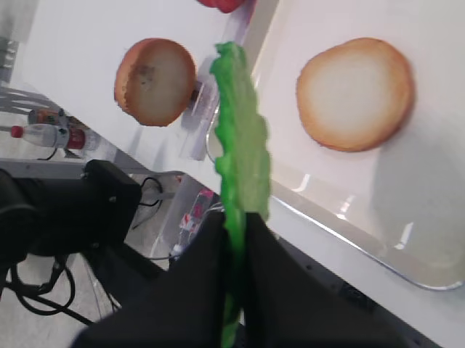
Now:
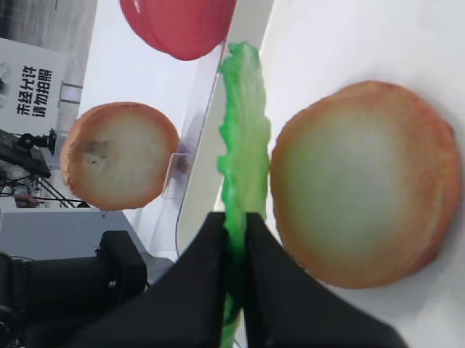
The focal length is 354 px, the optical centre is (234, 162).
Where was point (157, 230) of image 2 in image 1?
[160, 152]
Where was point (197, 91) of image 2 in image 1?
[209, 39]
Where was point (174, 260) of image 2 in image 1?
[182, 171]
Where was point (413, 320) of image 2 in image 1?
[381, 164]
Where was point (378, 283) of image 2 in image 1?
[367, 144]
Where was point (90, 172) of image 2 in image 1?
[140, 90]
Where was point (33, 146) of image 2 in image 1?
out of view
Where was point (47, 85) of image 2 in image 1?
out of view
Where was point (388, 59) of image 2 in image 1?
[372, 27]
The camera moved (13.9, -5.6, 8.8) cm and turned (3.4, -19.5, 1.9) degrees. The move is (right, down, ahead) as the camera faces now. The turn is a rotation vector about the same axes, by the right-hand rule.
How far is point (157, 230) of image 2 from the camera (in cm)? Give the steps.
Match in image 1: (160, 152)
Lens distortion: small
Without the rotation = (160, 152) rotated by (-3.4, 19.5, -1.9) degrees = (282, 174)
Shift in x = 282 - 157 = 125 px
Pixels from centre = 282 - 234 = 48 px
Depth = (focal length · move right - pixels from centre · move ahead) / shift = (354 · 13.9 - 48 · 8.8) / 125 = (4920.6 - 422.4) / 125 = 4498.2 / 125 = 36.0 cm
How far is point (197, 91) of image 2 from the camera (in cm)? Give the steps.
Match in image 1: (209, 39)
Lens distortion: small
Without the rotation = (209, 39) rotated by (-3.4, 19.5, -1.9) degrees = (327, 58)
Shift in x = 327 - 197 = 130 px
Pixels from centre = 327 - 234 = 93 px
Depth = (focal length · move right - pixels from centre · move ahead) / shift = (354 · 13.9 - 93 · 8.8) / 130 = (4920.6 - 818.4) / 130 = 4102.2 / 130 = 31.6 cm
